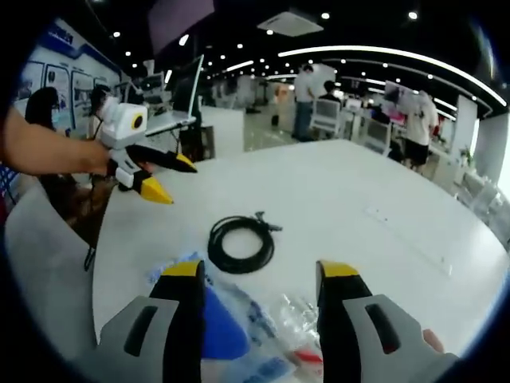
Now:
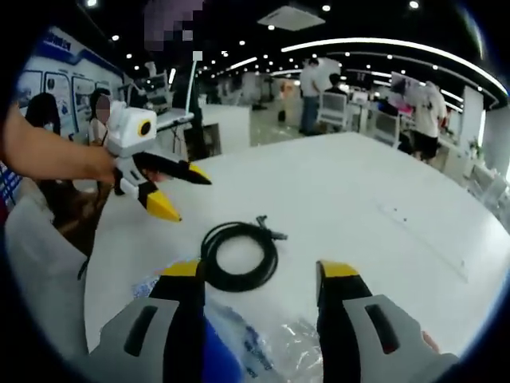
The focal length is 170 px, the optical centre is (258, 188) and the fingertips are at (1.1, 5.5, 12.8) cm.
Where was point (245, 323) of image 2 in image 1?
[248, 298]
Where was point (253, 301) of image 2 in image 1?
[254, 280]
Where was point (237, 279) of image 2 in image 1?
[240, 264]
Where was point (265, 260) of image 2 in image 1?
[264, 248]
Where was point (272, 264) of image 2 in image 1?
[270, 251]
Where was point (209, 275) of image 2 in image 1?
[215, 259]
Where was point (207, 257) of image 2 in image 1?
[213, 244]
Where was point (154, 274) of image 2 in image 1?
[164, 262]
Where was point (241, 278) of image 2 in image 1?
[243, 262]
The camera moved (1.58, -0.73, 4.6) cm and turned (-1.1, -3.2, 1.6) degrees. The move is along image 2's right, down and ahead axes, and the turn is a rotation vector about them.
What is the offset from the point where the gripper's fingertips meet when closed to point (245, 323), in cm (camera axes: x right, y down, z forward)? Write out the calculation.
In image 1: (248, 298)
Lens distortion: too large to triangulate
Depth ≈ 13.5 cm
Right of the camera ≈ -1.4 cm
Down from the camera ≈ 14.1 cm
Offset = (right, down, depth) - fingertips = (-1.4, 14.1, 13.5) - (1.1, 5.5, 12.8) = (-2.5, 8.6, 0.7) cm
Between the fingers? no
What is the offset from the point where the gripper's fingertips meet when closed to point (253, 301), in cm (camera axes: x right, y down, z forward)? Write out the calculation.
In image 1: (254, 280)
Lens distortion: too large to triangulate
Depth ≈ 16.4 cm
Right of the camera ≈ -0.6 cm
Down from the camera ≈ 13.0 cm
Offset = (right, down, depth) - fingertips = (-0.6, 13.0, 16.4) - (1.1, 5.5, 12.8) = (-1.7, 7.5, 3.6) cm
Between the fingers? no
